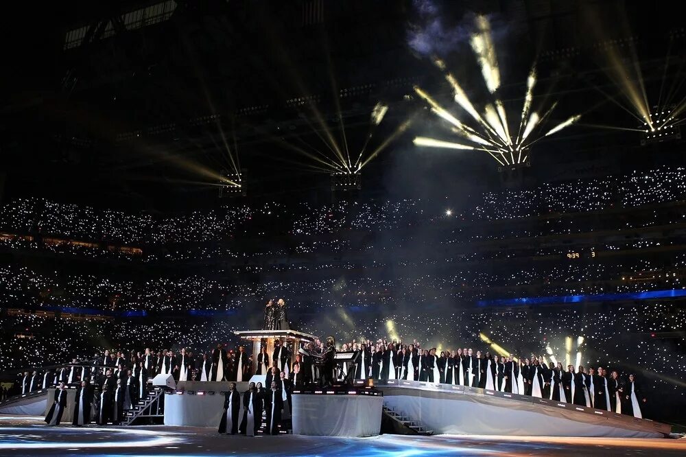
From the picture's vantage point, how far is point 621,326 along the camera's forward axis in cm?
2052

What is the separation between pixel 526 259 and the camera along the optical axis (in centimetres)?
2323

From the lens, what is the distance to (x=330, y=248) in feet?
87.8

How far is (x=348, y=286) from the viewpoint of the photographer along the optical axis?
25875mm

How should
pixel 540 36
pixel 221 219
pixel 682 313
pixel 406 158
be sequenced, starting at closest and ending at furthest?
pixel 540 36 < pixel 682 313 < pixel 406 158 < pixel 221 219

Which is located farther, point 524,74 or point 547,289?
point 547,289

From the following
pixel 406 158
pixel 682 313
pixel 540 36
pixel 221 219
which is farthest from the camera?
pixel 221 219

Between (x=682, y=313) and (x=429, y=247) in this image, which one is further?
(x=429, y=247)

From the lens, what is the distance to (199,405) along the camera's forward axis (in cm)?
1240

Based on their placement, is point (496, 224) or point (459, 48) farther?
point (496, 224)

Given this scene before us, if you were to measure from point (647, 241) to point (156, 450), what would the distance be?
20.5 meters

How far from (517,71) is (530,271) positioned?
10674 mm

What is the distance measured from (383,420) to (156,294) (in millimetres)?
19180

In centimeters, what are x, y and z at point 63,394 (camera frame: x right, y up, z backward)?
(-612, -362, -1223)

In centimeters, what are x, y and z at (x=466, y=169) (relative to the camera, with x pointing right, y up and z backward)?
(537, 258, -2427)

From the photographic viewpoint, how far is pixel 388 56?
14461mm

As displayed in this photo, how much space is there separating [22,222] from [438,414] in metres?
22.9

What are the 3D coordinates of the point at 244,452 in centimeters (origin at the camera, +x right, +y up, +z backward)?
(-119, -270, -673)

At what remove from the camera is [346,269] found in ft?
86.1

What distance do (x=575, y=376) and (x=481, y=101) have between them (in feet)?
25.9

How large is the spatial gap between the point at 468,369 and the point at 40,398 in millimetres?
12735

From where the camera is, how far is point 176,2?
42.2ft

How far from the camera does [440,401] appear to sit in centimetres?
1254
